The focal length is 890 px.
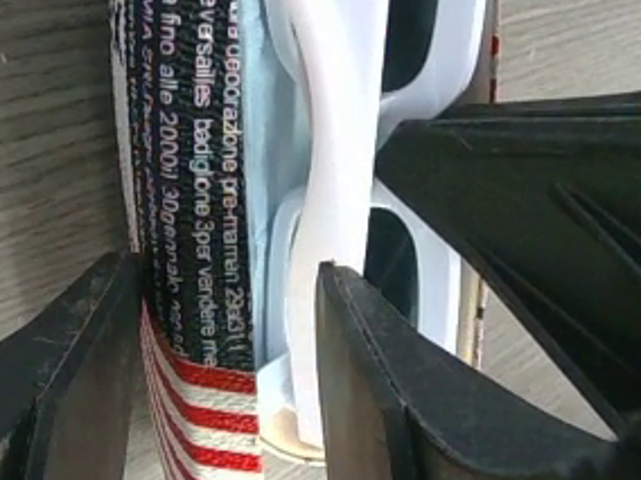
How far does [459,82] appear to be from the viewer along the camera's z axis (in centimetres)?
17.9

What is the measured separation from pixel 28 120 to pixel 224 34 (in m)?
0.05

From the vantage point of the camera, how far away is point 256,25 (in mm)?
139

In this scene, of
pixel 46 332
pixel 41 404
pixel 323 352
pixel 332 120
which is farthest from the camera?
pixel 332 120

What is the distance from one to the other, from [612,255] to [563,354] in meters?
0.02

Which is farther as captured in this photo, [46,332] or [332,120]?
[332,120]

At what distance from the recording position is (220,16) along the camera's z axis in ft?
0.43

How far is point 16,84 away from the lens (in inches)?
6.15

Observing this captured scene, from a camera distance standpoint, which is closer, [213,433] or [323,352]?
[323,352]

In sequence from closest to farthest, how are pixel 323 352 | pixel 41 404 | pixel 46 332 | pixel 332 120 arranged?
pixel 41 404, pixel 46 332, pixel 323 352, pixel 332 120

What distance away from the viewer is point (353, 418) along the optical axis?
4.06 inches

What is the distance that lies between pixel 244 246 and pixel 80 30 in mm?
55

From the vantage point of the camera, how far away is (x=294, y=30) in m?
0.14

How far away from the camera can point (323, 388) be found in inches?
5.24

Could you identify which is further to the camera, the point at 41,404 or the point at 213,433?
the point at 213,433

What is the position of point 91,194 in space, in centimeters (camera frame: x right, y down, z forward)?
(-4.7, -0.9, 17.7)

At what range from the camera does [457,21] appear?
0.565 feet

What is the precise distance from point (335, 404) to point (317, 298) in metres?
0.03

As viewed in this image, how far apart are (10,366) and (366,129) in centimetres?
8.5

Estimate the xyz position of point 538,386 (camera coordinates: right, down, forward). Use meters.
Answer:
(0.089, 0.060, 0.381)

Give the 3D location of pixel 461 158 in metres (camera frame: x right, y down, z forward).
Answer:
(0.026, -0.016, 0.169)

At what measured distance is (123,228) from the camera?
0.610 ft

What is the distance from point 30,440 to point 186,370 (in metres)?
0.08
